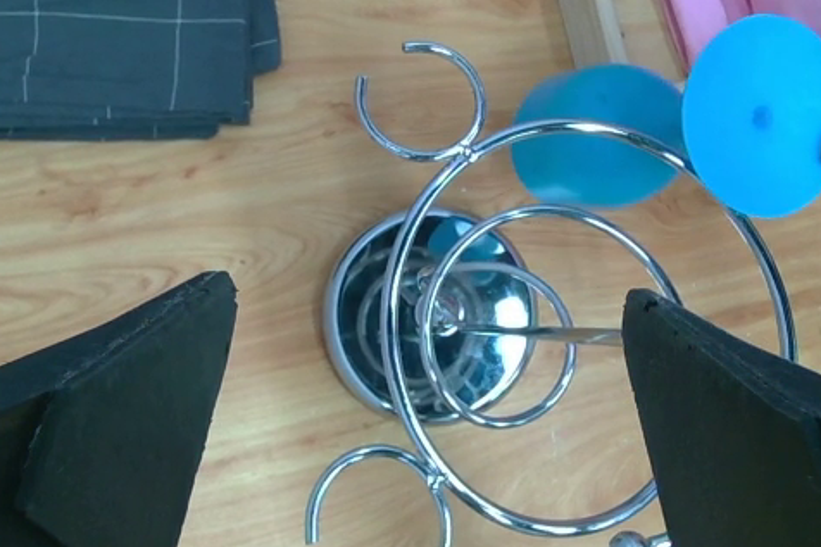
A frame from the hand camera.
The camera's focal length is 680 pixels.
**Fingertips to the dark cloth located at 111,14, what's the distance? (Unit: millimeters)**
375 millimeters

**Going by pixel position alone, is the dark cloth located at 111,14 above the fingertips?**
yes

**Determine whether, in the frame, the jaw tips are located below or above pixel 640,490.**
above

